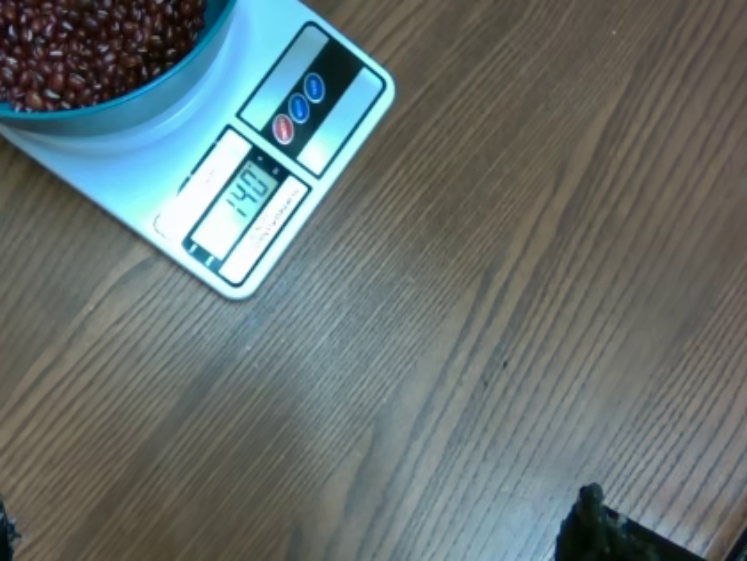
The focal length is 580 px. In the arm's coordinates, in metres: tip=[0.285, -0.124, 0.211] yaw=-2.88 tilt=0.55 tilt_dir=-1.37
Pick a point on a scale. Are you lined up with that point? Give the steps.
Scale: pixel (212, 178)
Going straight down, the gripper lands at: (274, 422)
Gap right in the picture: about -0.034 m
Gap up in the picture: about 0.126 m
Picture right, in the arm's axes = (cos(yaw), sin(yaw)) = (cos(-2.88), sin(-2.88)) = (-0.966, -0.259)
Picture up, in the arm's axes = (-sin(yaw), cos(yaw)) = (0.259, -0.966)
Move = gap right * picture right + gap up * picture up = -0.034 * (-0.966, -0.259) + 0.126 * (0.259, -0.966) = (0.065, -0.113) m
New position = tip + move = (0.285, -0.124) + (0.065, -0.113) = (0.350, -0.237) m
Distance to move = sqrt(0.065^2 + (-0.113)^2) = 0.130 m
Lined up (within 0.02 m)? 0.130 >= 0.02, so no
